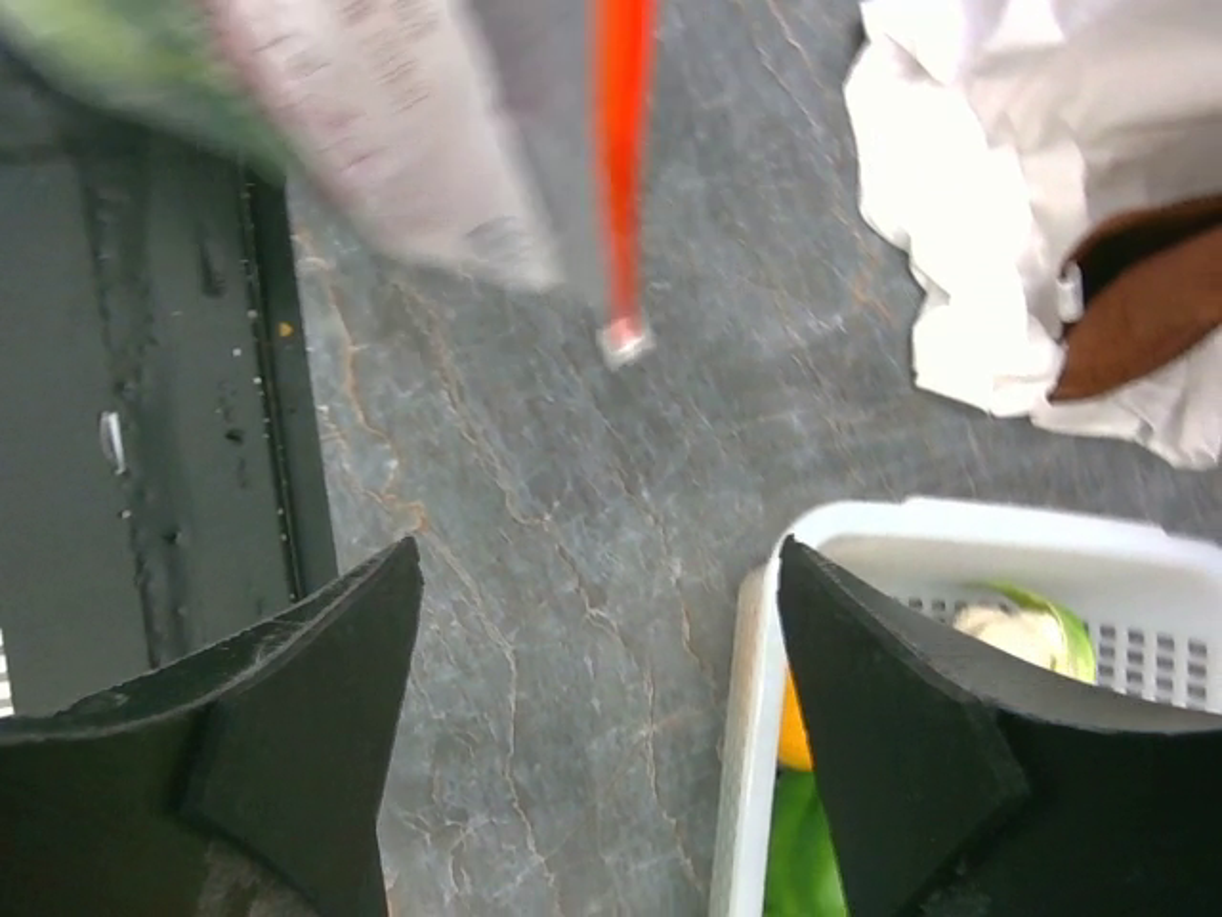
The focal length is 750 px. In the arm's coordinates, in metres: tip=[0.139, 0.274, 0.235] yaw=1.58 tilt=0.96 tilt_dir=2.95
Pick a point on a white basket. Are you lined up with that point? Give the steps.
White basket: pixel (1142, 587)
Where the gripper would land if it went straight down: (478, 533)
Gap right in the picture ≈ 0.326 m
Gap up in the picture ≈ -0.031 m
Picture right, in the arm's axes = (cos(yaw), sin(yaw)) = (cos(1.58), sin(1.58)) = (-0.009, 1.000)
Picture up, in the arm's axes = (-sin(yaw), cos(yaw)) = (-1.000, -0.009)
Move = gap right × picture right + gap up × picture up = 0.326 × (-0.009, 1.000) + (-0.031) × (-1.000, -0.009) = (0.028, 0.326) m
Goal = tip + move = (0.139, 0.274) + (0.028, 0.326) = (0.167, 0.600) m
Length of the move = √(0.028² + 0.326²) = 0.327 m
Lined up (within 0.02 m)? 0.327 ≥ 0.02, so no
